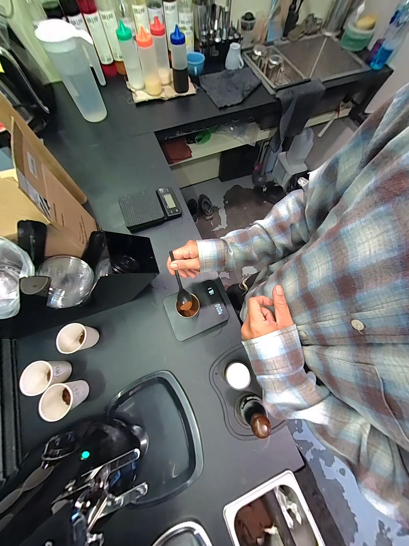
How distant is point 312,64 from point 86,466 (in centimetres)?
208.2

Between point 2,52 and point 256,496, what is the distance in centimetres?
143.1

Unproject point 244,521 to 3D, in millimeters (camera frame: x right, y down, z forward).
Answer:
(93, 582, 424)

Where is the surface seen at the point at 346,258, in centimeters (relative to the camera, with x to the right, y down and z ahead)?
(16.1, -1.6, 20.4)

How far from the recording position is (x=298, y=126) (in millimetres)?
1086

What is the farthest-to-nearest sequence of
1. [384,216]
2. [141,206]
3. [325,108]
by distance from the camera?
[325,108]
[141,206]
[384,216]

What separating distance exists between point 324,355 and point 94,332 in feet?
1.758

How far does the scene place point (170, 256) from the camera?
39.1 centimetres

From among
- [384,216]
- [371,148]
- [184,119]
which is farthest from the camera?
[184,119]

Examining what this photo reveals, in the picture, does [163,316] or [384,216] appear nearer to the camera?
[384,216]

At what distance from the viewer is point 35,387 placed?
16.59 inches

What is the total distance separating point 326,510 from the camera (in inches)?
15.57

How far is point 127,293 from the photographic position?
547mm

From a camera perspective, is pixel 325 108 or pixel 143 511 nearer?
pixel 143 511

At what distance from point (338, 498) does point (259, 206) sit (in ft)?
7.135

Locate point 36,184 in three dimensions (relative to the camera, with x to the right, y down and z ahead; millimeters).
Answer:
(-311, -164, 334)

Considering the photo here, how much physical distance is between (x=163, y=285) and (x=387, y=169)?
1.673ft

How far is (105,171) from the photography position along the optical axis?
689 millimetres

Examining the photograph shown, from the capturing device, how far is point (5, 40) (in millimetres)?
614

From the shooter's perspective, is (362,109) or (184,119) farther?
(362,109)

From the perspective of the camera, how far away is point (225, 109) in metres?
0.842

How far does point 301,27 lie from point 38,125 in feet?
5.023

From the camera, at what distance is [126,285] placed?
1.811ft
